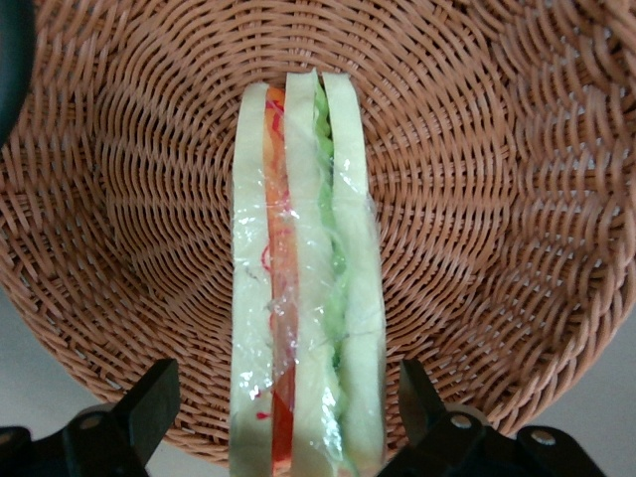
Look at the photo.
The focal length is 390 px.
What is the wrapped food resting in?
A brown wicker basket
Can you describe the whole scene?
A sandwich in clear plastic wrap, with pale bread and red and green fillings, lies in a round brown woven basket. The basket sits on a plain grey surface. Two black gripper fingers reach in from the bottom corners, and part of a dark rounded object shows at the upper left edge.
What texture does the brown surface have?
It has a woven wicker texture, with strands running in rings around the center.
Estimate how far from the lens pixel (246,95) is. Roughly is fine.
16 centimetres
How far away from the viewer does pixel (479,318) sit? Roughly is fine.
19 centimetres
Depth reading at the sandwich near (303,288)? Roughly is fine.
12 centimetres
